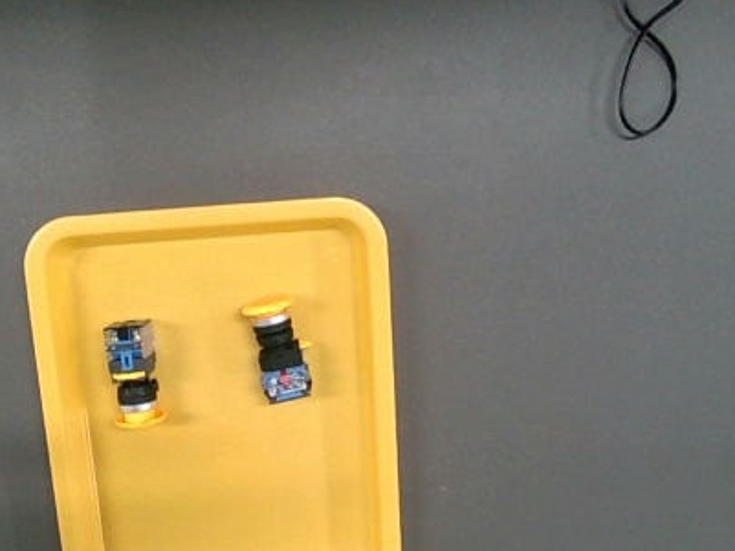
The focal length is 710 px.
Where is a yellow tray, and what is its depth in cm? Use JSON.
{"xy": [239, 513], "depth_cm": 58.0}
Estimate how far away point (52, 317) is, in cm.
53.1
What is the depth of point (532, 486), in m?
0.569
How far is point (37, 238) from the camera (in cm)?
51.8
